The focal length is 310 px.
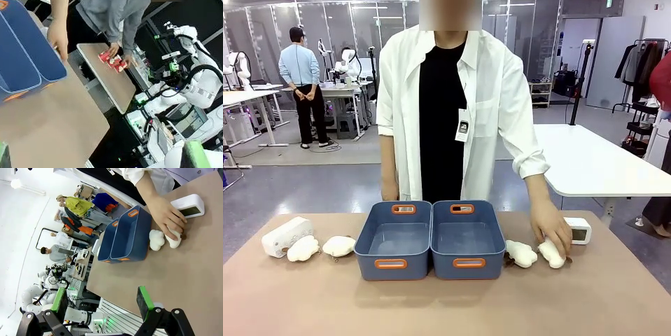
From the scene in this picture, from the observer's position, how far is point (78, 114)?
1.02 metres

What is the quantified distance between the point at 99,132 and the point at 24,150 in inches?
19.43

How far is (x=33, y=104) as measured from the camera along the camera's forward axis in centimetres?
78.9

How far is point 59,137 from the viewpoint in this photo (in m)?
0.80

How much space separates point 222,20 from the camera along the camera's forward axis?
4.37m

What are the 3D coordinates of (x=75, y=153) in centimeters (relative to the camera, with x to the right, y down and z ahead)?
(-9.7, 19.0, 83.1)

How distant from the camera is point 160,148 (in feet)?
7.70

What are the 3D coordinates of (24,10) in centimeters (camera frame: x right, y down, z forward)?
(-25.5, -21.4, 86.2)

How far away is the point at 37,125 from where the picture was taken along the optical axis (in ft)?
2.45

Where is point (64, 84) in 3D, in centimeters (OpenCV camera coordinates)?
(-16.2, 0.4, 107.1)

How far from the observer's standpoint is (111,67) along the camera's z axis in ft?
8.46

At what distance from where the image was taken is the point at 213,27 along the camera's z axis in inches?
173.93

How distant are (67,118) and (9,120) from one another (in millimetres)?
296

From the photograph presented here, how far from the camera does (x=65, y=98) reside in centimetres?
101.2
